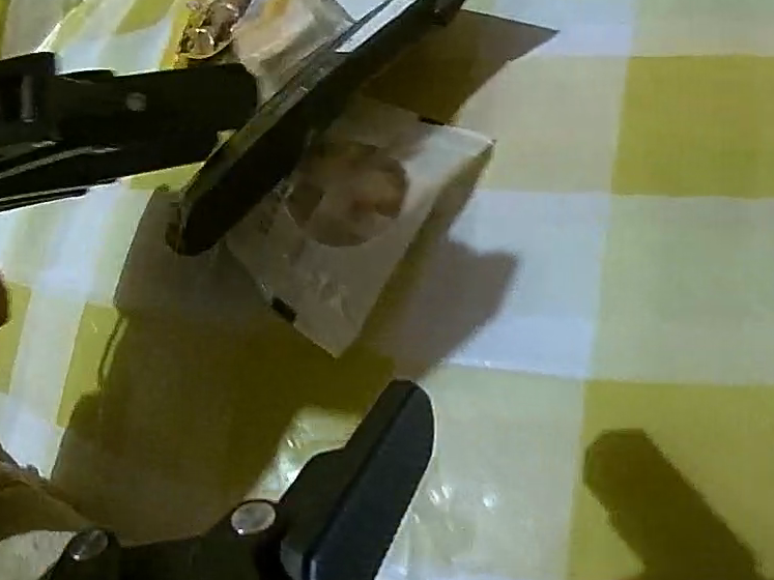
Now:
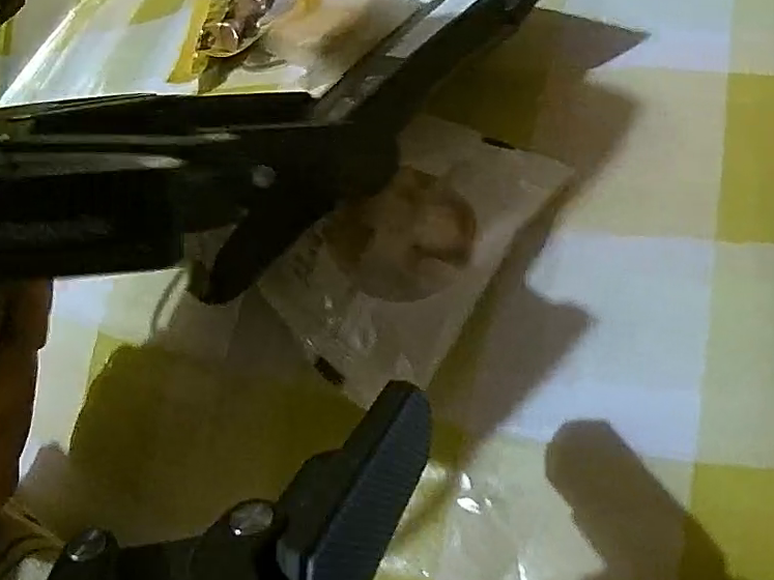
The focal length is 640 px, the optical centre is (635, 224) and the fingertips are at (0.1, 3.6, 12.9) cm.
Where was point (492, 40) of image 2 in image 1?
[424, 37]
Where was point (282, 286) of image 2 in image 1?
[245, 238]
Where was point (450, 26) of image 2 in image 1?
[386, 26]
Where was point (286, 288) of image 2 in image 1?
[249, 240]
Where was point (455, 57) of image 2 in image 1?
[392, 51]
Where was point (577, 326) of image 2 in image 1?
[492, 267]
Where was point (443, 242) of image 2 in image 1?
[381, 199]
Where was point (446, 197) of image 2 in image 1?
[385, 164]
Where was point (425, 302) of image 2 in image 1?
[363, 247]
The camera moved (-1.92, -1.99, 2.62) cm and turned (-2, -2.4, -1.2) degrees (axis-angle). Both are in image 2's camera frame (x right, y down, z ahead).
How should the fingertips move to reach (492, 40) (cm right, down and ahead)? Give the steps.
Match in image 1: (424, 37)
Lens distortion: too large to triangulate
Estimated depth ~ 17.4 cm
Right of the camera ~ -4.1 cm
Down from the camera ~ -5.2 cm
From the fingertips = (right, down, depth) - fingertips = (-4.1, -5.2, 17.4) - (0.1, 3.6, 12.9) = (-4.2, -8.8, 4.5) cm
Would closing now pinch that exact spot? no
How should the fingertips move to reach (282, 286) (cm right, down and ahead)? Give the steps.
Match in image 1: (245, 238)
Lens distortion: too large to triangulate
Estimated depth ~ 15.4 cm
Right of the camera ~ -9.6 cm
Down from the camera ~ 1.7 cm
From the fingertips = (right, down, depth) - fingertips = (-9.6, 1.7, 15.4) - (0.1, 3.6, 12.9) = (-9.7, -1.9, 2.5) cm
Would closing now pinch that exact spot? no
